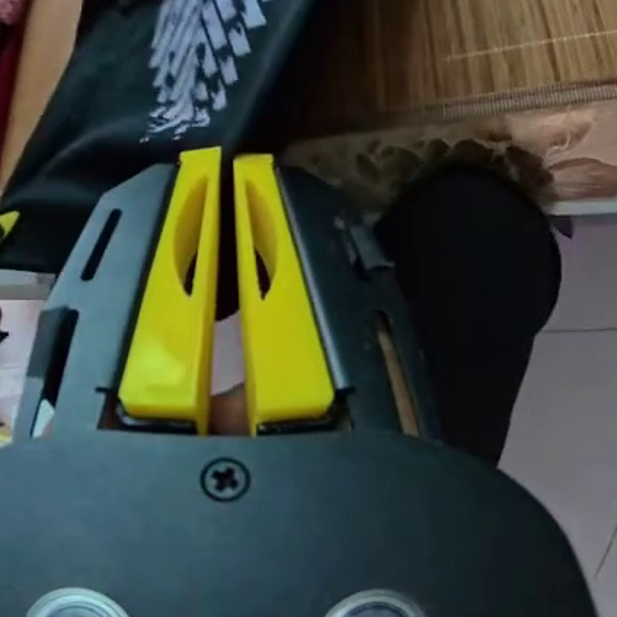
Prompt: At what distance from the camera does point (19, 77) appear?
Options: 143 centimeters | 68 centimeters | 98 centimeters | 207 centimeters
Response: 68 centimeters

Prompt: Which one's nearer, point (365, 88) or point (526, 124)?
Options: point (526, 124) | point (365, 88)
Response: point (526, 124)

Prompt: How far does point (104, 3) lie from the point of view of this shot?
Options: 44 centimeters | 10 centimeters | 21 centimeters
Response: 44 centimeters

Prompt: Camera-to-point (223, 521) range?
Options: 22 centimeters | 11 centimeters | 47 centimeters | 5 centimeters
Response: 5 centimeters

